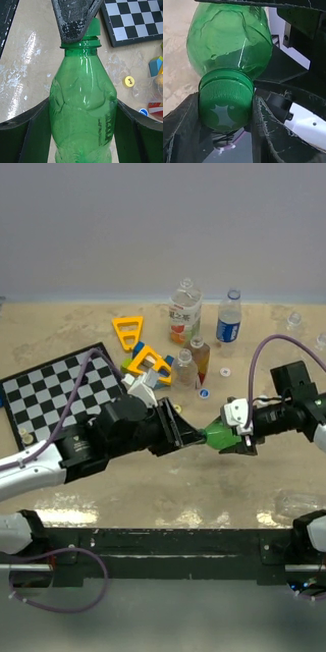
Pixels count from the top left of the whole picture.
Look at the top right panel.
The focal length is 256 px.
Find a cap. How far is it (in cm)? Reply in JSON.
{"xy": [226, 98], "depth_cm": 13.0}
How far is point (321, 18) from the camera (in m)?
0.190
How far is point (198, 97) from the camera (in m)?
0.135
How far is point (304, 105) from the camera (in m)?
0.203
